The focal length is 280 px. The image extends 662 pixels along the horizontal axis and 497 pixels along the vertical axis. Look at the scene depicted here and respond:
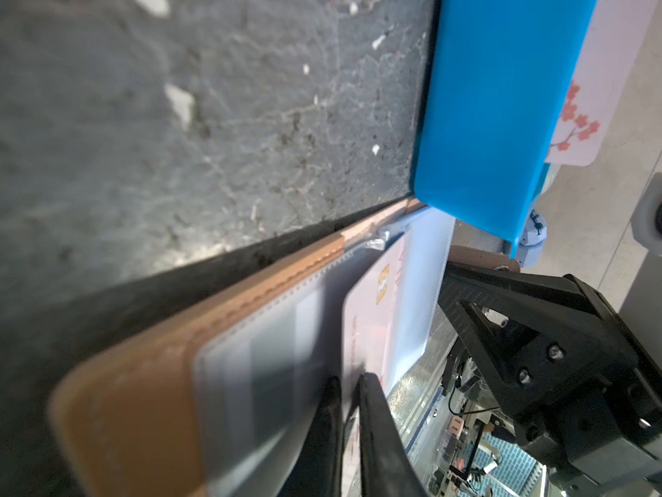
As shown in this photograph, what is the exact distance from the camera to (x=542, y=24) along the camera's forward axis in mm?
62

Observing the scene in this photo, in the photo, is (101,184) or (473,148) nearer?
(101,184)

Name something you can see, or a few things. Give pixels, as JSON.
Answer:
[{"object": "card holder", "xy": [128, 409]}]

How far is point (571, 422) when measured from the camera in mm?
127

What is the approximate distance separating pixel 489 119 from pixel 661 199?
10.8 cm

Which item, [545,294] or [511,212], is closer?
[511,212]

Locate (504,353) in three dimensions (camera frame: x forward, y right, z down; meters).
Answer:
(0.156, 0.101, 0.057)

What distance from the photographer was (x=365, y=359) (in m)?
0.10

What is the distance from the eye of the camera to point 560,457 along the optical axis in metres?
0.13

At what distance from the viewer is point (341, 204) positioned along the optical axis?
0.08 meters

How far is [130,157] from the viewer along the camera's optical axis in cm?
3.9

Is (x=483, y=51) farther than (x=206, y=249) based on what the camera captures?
Yes

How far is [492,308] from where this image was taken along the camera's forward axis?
0.471 ft

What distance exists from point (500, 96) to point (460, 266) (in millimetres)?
99

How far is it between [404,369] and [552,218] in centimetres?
59.3

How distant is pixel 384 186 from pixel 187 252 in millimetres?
64

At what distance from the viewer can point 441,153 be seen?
0.299 ft

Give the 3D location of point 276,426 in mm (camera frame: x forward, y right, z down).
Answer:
(73, -13, 42)
